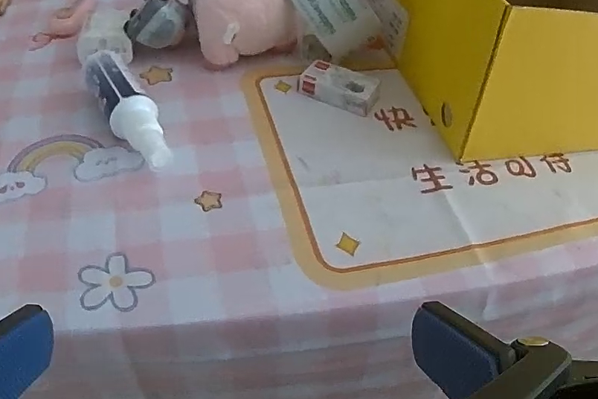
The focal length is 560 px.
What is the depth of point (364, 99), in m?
0.383
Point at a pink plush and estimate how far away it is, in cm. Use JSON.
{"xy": [241, 15], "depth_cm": 39.3}
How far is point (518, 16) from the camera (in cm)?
27.8
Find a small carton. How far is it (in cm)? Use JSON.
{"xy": [339, 87], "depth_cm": 39.3}
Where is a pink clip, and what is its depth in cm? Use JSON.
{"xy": [70, 18], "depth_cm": 47.4}
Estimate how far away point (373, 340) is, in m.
0.286
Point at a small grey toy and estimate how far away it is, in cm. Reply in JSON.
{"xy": [159, 18], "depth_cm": 40.9}
